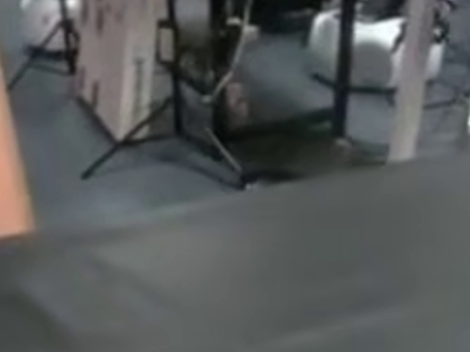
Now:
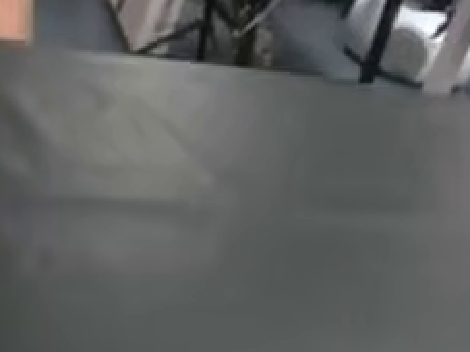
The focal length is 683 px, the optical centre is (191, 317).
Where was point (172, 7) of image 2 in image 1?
[142, 91]
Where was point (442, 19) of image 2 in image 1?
[397, 27]
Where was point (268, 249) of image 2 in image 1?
out of view
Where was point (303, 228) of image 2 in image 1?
[305, 347]
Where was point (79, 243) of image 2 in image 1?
out of view
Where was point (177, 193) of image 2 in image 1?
[189, 347]
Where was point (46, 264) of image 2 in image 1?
out of view
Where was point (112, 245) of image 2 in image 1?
out of view
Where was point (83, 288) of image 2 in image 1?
out of view
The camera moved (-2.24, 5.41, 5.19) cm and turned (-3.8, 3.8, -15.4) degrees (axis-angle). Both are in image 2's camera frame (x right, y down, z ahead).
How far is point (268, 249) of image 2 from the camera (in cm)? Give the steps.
In image 1: out of view, so can't triangulate
Estimated depth ~ 35.6 cm
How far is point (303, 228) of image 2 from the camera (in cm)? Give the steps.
In image 1: (305, 347)
Lens distortion: small
With the camera's turn undone = (305, 347) rotated by (3.8, -3.8, 15.4) degrees = (253, 325)
Disparity in y = 325 - 228 = 97 px
Pixels from centre = 325 - 317 = 8 px
Depth = (focal length * move down - pixels from centre * move ahead) / disparity = (683 * 5.41 - 8 * 5.19) / 97 = (3695.03 - 41.52) / 97 = 3653.51 / 97 = 37.7 cm
